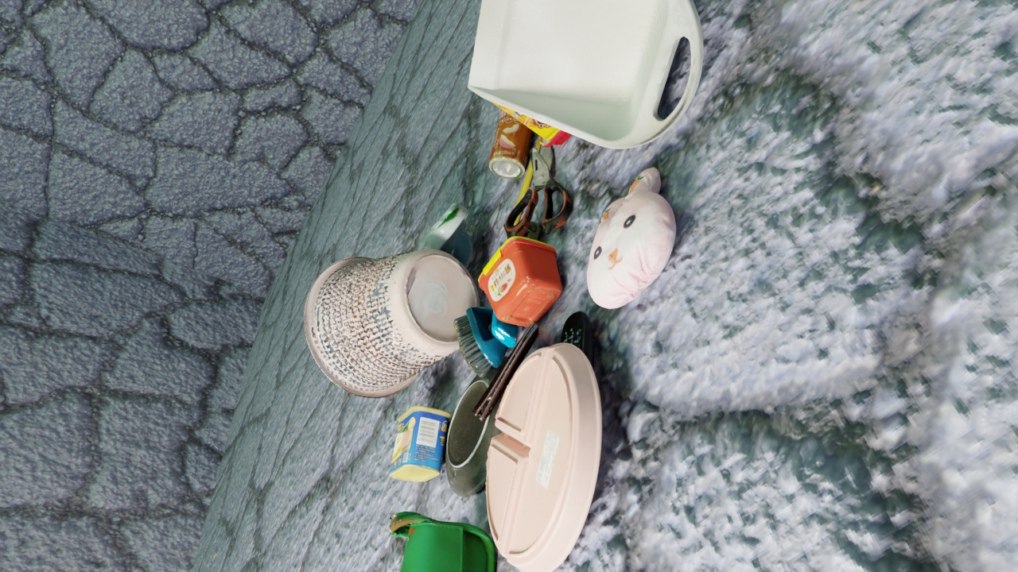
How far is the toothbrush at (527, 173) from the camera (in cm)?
108.8
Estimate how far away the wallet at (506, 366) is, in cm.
83.3
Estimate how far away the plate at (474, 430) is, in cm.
91.9
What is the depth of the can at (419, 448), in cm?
100.4
